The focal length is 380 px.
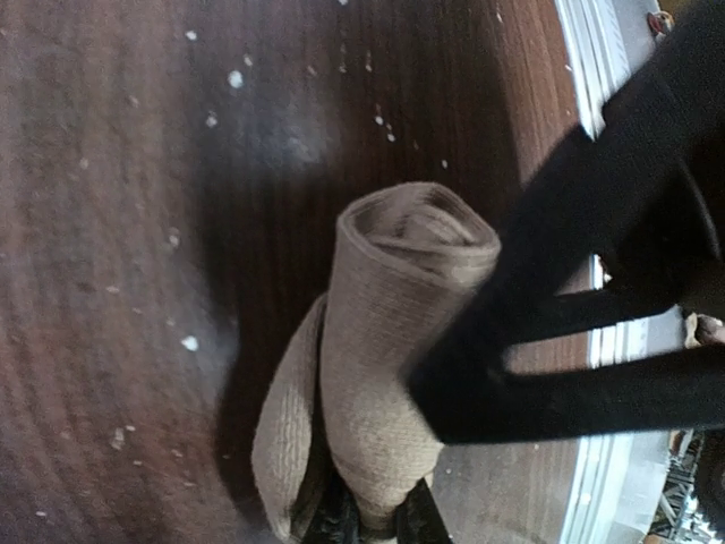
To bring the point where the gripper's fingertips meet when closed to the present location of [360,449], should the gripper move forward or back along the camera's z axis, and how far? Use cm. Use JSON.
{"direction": "back", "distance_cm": 2.2}

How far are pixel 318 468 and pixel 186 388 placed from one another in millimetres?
36

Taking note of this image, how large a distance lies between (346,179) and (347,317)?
0.138 ft

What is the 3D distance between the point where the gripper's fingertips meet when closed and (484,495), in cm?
8.1

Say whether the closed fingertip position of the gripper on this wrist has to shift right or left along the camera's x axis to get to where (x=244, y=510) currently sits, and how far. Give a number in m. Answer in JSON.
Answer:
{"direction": "left", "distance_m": 0.034}

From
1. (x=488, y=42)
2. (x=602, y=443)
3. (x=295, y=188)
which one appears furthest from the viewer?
(x=602, y=443)

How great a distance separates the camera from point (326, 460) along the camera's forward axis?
82mm

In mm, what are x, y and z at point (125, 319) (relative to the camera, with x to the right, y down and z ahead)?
(-51, 7, 67)

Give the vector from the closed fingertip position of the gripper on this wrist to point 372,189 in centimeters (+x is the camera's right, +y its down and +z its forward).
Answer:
(-0.1, -7.8, 0.8)

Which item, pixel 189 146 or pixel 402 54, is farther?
pixel 402 54

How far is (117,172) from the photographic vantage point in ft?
0.209

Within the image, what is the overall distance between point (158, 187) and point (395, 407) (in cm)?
6.6

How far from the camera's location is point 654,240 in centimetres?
9.7

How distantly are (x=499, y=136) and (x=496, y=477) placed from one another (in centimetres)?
14.4

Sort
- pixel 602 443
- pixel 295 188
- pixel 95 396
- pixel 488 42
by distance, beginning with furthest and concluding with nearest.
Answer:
pixel 602 443
pixel 488 42
pixel 295 188
pixel 95 396

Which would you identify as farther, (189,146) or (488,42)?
(488,42)

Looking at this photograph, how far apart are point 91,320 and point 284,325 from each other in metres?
0.045

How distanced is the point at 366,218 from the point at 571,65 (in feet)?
0.630

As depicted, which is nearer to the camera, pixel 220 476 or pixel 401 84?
pixel 220 476

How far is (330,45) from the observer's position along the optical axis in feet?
0.295

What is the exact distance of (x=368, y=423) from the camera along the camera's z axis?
7.1cm

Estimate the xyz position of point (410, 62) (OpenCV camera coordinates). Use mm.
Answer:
(12, -70, 107)

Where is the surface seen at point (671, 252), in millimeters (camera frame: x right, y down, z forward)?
(90, -10, 90)

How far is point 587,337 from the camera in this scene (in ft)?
0.630

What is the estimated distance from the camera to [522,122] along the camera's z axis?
0.145 m

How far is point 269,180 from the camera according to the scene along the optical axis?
84 mm

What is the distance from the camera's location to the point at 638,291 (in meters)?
0.101
